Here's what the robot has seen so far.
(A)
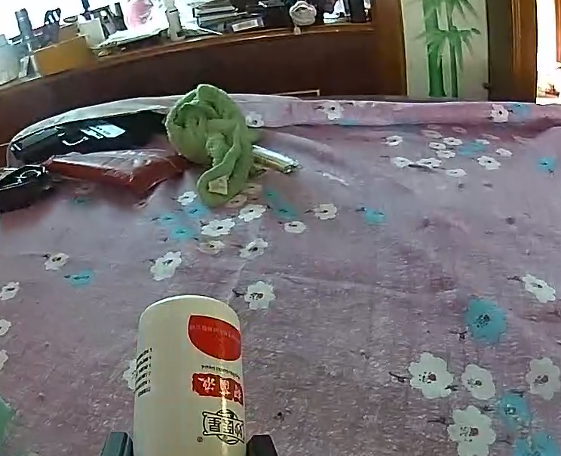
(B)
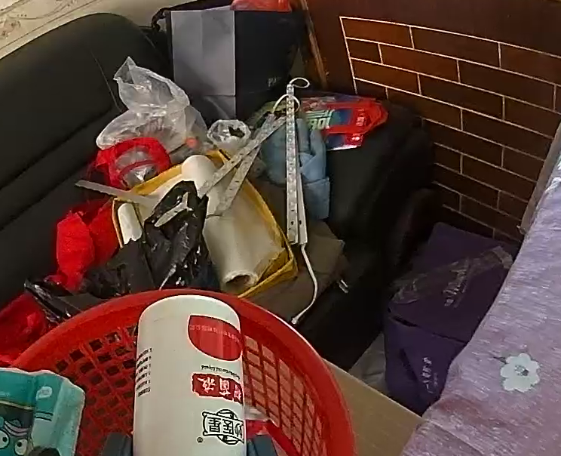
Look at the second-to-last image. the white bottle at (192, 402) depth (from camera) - 0.099 m
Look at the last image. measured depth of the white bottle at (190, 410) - 0.098 m
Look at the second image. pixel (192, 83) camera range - 0.999 m
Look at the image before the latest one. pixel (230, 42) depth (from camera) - 0.703 m
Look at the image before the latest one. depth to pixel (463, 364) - 0.208 m
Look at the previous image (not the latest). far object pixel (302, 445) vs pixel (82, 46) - Pixel (82, 46)
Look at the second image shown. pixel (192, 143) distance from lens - 0.898 m
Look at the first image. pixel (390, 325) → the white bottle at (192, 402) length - 0.157 m
